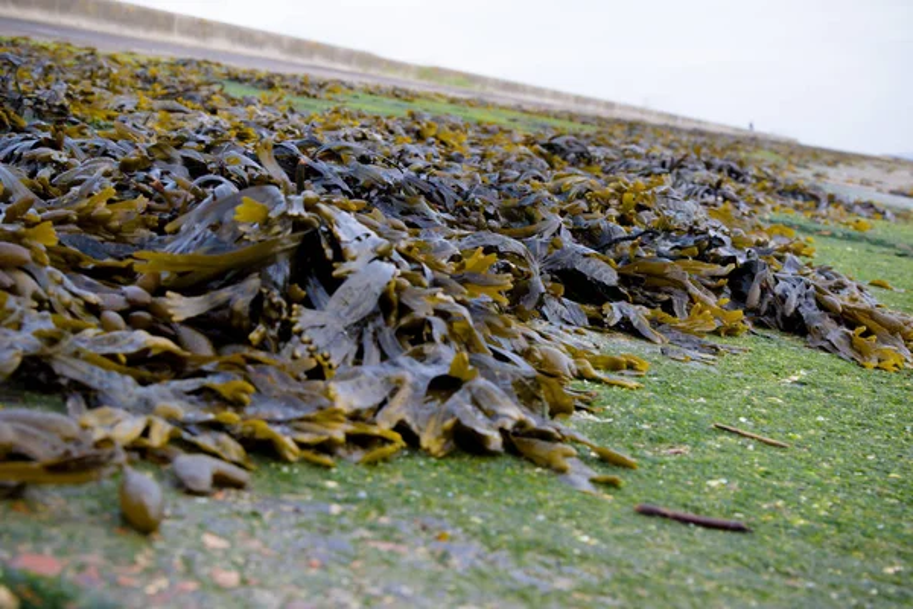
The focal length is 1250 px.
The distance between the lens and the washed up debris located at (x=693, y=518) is 90.4 cm.
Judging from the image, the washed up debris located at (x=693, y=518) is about 8.5 cm long.
